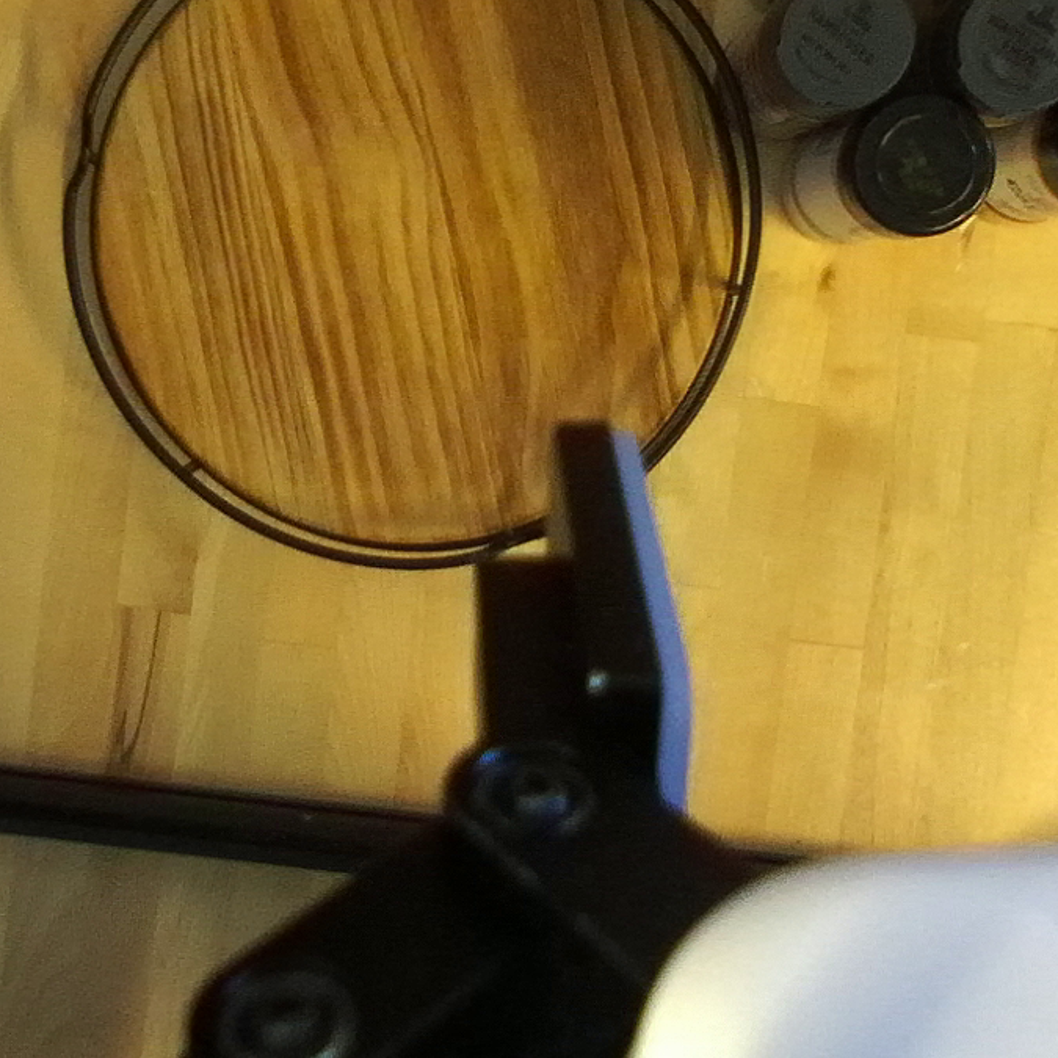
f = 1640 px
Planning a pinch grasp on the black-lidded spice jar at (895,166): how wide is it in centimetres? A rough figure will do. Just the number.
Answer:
4
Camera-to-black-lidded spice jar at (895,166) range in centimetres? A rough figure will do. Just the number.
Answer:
50
